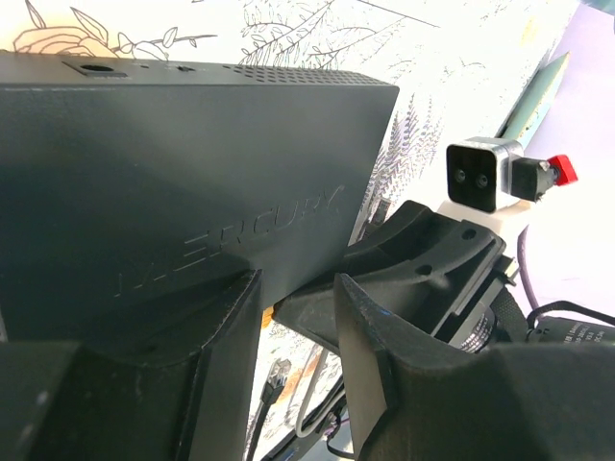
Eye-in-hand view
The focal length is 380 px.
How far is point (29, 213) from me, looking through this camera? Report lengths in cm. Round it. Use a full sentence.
Along the camera's viewing axis, point (29, 213) is 7 centimetres out.

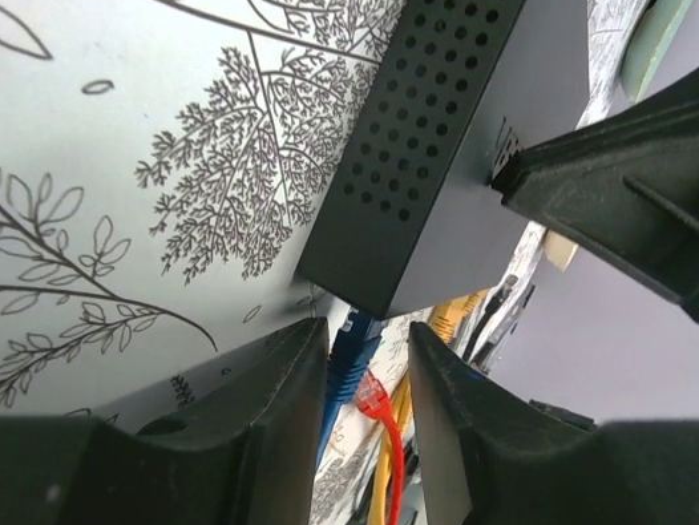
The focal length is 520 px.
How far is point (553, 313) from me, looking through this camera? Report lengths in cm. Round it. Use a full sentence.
Along the camera's viewing axis, point (553, 313) is 77 centimetres out.

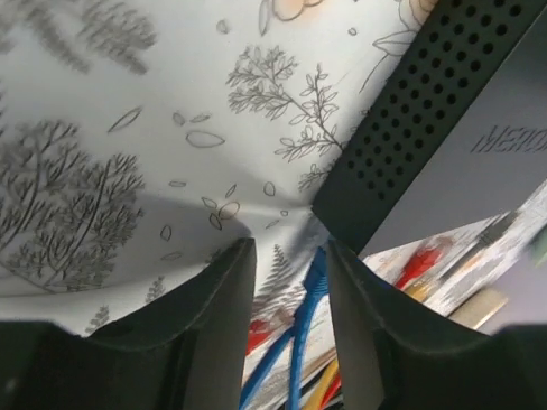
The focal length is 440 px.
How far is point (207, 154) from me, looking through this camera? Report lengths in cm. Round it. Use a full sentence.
Along the camera's viewing axis, point (207, 154) is 11 centimetres out.

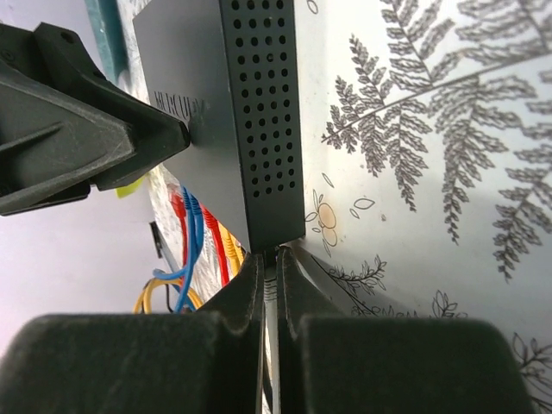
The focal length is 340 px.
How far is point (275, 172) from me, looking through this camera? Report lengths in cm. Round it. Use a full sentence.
Along the camera's viewing axis, point (275, 172) is 12 centimetres out.

